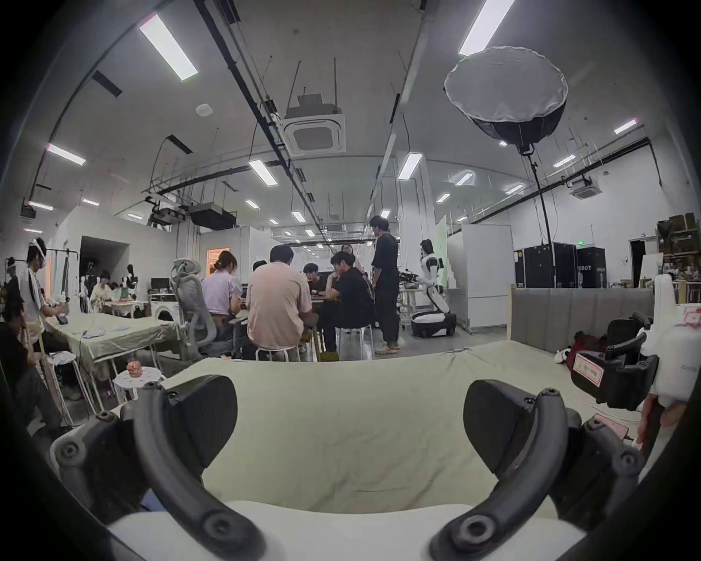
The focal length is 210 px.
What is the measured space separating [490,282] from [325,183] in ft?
20.076

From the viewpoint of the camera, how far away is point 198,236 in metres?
6.012

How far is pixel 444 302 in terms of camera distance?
10.139ft

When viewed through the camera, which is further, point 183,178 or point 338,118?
point 183,178

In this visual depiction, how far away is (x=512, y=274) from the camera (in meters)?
2.853

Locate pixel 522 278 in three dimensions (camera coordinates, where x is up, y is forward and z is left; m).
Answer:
(0.070, 3.616, -3.816)

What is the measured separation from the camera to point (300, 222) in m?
7.948

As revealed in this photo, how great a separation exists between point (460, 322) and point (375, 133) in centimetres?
505.5

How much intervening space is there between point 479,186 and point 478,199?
0.518 metres

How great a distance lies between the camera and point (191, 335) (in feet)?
4.338

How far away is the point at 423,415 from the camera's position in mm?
552

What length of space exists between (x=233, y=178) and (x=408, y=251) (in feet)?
20.203

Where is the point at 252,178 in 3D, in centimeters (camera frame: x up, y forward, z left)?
(337.0, 582.4, 322.4)

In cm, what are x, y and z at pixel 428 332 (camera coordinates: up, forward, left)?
(-78.1, 296.5, -117.8)

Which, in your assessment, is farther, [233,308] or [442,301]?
[442,301]

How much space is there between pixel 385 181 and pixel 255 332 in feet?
21.992

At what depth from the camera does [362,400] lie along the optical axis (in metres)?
0.681

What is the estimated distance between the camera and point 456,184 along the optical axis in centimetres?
620.5

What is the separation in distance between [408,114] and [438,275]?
4033 millimetres

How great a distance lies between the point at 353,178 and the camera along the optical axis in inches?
261.35

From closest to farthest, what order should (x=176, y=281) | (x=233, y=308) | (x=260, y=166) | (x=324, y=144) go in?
(x=176, y=281) → (x=233, y=308) → (x=324, y=144) → (x=260, y=166)

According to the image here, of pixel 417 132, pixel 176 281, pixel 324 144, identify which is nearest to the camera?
pixel 176 281

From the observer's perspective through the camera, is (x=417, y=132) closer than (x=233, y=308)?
No
